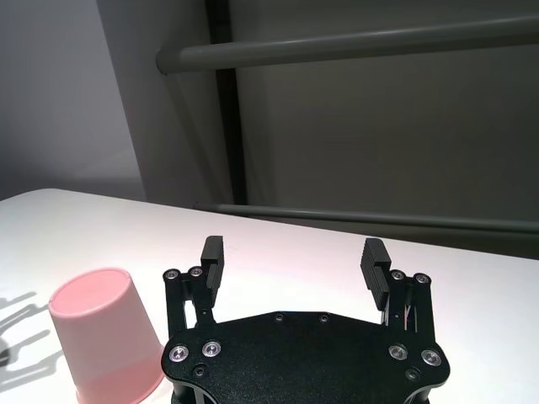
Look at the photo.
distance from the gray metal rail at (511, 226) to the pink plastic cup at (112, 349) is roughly 0.712 meters
